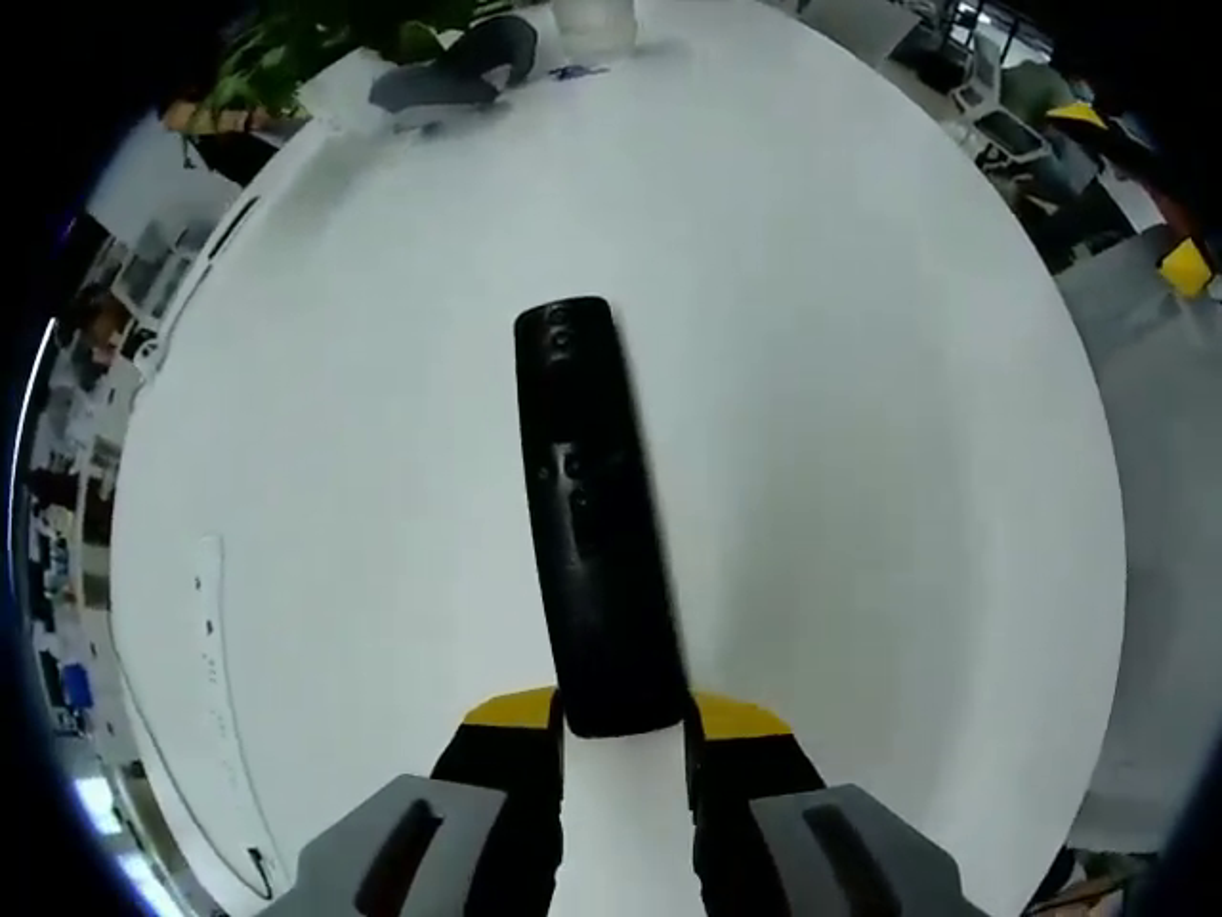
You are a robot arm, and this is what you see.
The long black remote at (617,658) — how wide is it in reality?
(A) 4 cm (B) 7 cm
A
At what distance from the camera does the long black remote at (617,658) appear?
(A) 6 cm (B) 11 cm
B
